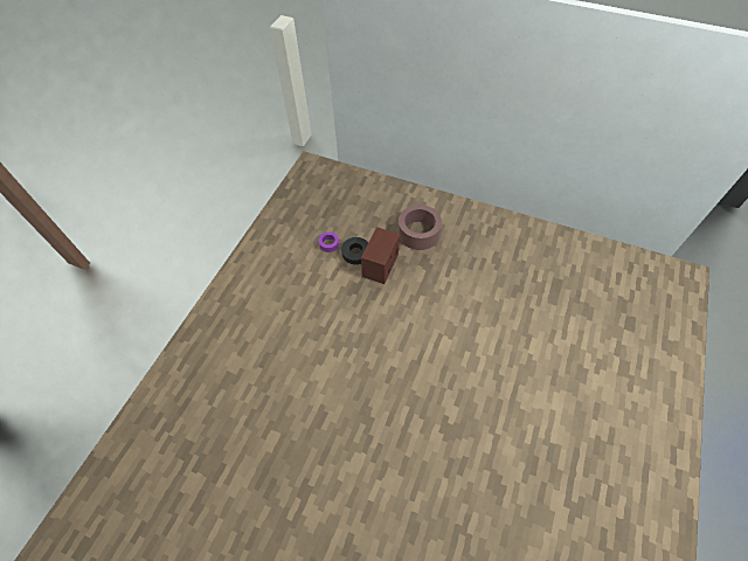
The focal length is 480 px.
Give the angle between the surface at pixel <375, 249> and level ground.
~0 deg
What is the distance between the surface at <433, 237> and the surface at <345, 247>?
~21 centimeters
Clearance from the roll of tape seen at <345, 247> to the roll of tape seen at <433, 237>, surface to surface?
~8 centimeters
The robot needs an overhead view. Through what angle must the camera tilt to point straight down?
~33 deg
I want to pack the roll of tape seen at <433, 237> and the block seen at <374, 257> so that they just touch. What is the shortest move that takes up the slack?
~3 centimeters
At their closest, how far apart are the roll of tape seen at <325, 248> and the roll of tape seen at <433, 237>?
~15 centimeters
